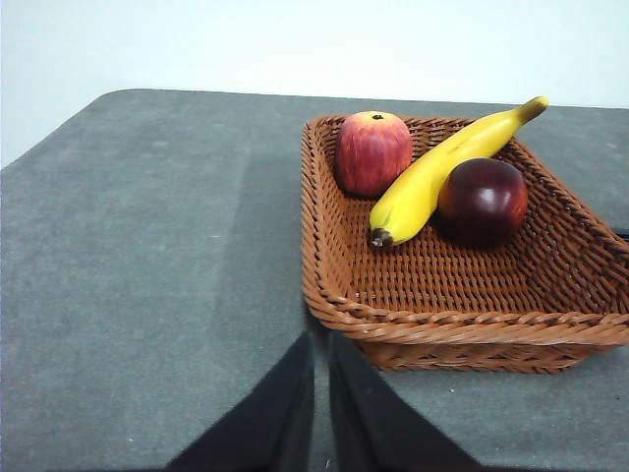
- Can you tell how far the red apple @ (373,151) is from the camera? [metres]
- 0.370 m or so.
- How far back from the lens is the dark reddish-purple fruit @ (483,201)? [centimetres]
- 31.8 cm or so.
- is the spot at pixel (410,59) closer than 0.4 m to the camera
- Nope
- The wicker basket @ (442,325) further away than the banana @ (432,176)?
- Nope
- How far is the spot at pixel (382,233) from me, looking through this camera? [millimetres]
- Looks like 309 mm.
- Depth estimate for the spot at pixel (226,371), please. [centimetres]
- Maybe 25.1 cm.
